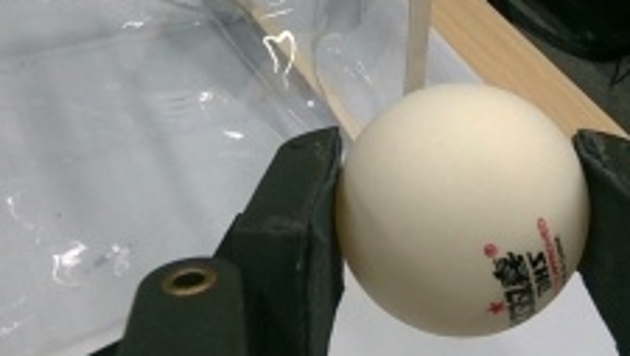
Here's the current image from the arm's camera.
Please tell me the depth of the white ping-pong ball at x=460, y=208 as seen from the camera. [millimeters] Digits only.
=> 80
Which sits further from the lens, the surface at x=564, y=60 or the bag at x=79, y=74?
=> surface at x=564, y=60
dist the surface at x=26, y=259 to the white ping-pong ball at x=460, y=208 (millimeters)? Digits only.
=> 281
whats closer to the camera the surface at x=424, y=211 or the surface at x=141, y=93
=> surface at x=424, y=211
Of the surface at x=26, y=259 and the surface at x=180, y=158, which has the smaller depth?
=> surface at x=26, y=259
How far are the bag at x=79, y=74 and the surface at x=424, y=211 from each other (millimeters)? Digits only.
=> 362
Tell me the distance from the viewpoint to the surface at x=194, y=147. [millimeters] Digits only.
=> 368
